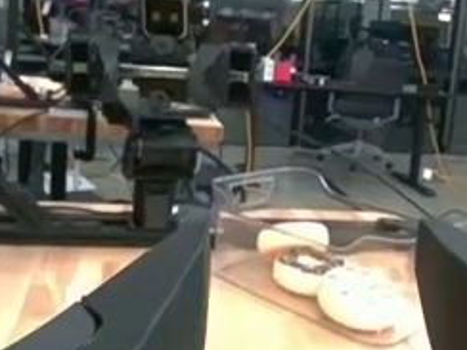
Operator: What does the donut at 360,303 measure across?
Robot: 0.082 m
Operator: Give me the depth of the donut at 360,303.
Robot: 0.590 m
